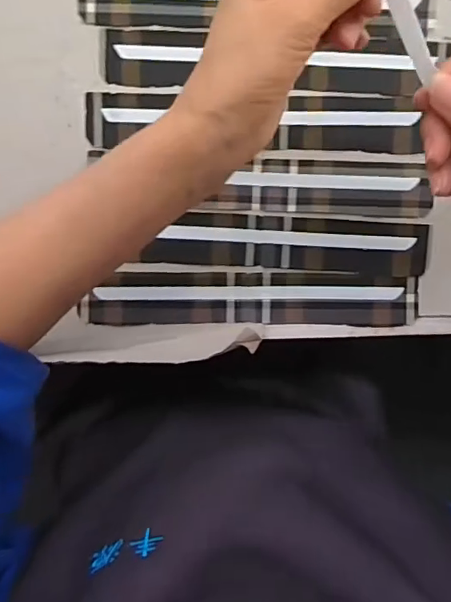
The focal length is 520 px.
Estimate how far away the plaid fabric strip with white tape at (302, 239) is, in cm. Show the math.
Edge pixels: (155, 239), (427, 256)
Actual span ≈ 20.8 cm
Span in pixels = √((427 - 155)² + (256 - 239)²) = 273 px
Distance from the camera = focal length × actual span / span in pixels = 520 × 20.8 / 273 = 39.6 cm
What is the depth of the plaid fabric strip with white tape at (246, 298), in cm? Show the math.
Edge pixels: (86, 298), (406, 300)
Actual span ≈ 24.6 cm
Span in pixels = √((406 - 86)² + (300 - 298)²) = 320 px
Distance from the camera = focal length × actual span / span in pixels = 520 × 24.6 / 320 = 40.0 cm
